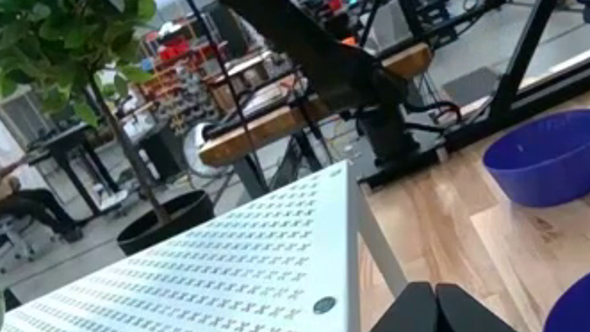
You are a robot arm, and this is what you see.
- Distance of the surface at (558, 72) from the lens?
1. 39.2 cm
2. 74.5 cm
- 2. 74.5 cm
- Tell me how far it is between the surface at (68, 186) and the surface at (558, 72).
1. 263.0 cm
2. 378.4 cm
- 2. 378.4 cm
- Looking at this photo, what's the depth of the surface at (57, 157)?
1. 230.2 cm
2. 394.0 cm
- 2. 394.0 cm
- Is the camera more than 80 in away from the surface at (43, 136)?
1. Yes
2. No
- 1. Yes
